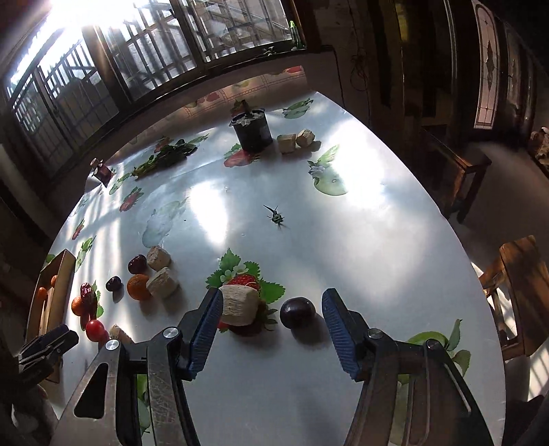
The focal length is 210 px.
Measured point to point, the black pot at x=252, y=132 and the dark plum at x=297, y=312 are 287 mm apart.
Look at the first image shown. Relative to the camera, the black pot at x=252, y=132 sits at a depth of 315 mm.
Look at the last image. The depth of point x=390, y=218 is 172 mm.
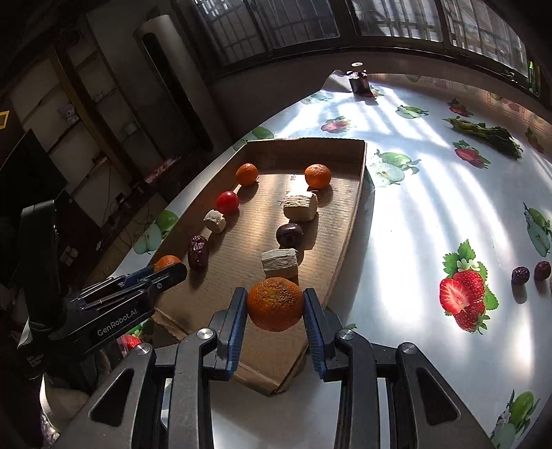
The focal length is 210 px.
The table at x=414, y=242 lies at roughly 178 mm from the camera.
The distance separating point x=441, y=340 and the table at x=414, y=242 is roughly 100 mm.
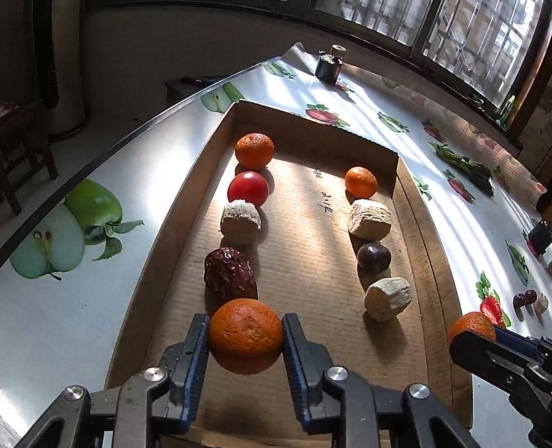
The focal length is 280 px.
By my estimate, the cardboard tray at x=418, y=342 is 176 mm from the camera.
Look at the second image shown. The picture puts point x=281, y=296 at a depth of 105 mm.
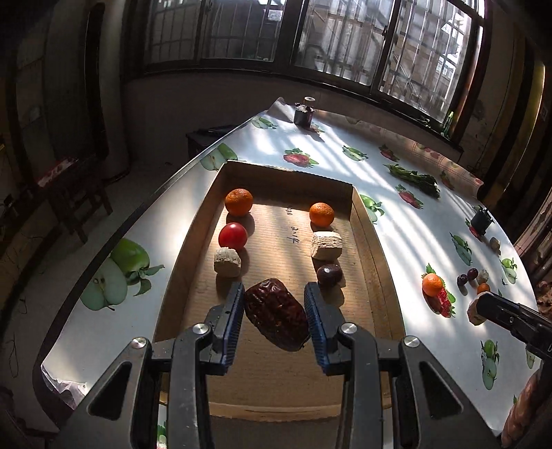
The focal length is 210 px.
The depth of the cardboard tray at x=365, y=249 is 251 mm.
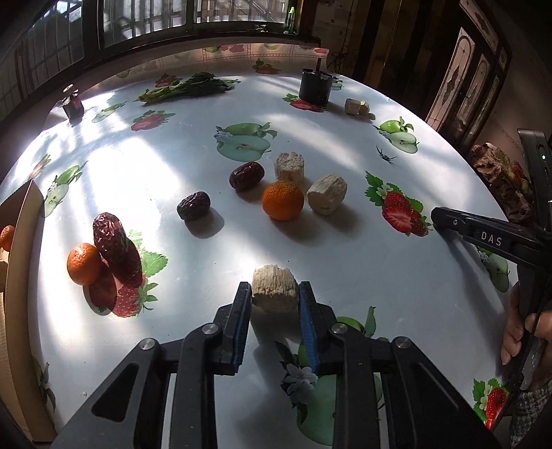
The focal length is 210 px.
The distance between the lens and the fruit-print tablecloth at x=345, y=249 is 159 mm.
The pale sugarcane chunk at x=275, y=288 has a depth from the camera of 105 mm.
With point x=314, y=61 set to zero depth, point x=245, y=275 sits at -332 mm.
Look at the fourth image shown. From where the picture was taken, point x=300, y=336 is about 100 mm away.
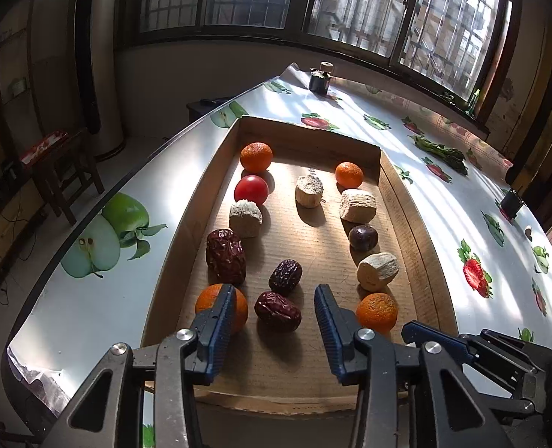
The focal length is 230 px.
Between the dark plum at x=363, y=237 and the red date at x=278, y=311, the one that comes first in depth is the red date.
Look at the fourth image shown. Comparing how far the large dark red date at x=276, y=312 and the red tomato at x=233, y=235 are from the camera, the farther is the red tomato.
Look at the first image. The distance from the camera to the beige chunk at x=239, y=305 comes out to 149 mm.
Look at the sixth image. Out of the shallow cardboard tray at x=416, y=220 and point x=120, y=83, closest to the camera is the shallow cardboard tray at x=416, y=220.
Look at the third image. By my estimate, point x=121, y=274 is 151 mm from the camera.
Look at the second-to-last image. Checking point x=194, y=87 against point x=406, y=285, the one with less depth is point x=406, y=285.
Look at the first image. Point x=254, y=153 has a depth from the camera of 337 mm.
